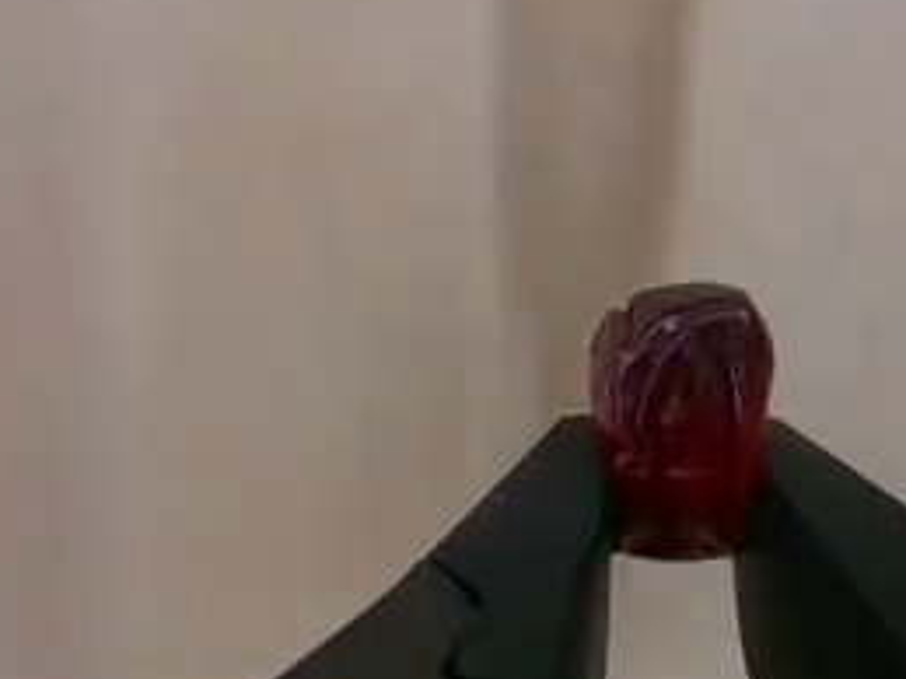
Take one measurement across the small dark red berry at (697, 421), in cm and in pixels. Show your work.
Actual size ≈ 1.5 cm
Opposite edges: (596, 421), (767, 421)
Size in pixels = 767 − 596 = 171 px
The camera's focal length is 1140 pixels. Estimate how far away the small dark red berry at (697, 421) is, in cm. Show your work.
Depth = focal length × actual size / size in pixels = 1140 × 1.5 / 171 = 10.0 cm
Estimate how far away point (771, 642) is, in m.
0.090
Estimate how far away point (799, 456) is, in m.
0.096
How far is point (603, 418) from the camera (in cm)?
10.1
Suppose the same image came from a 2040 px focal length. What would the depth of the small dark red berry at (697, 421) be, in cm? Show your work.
Depth = focal length × actual size / size in pixels = 2040 × 1.5 / 171 = 17.9 cm
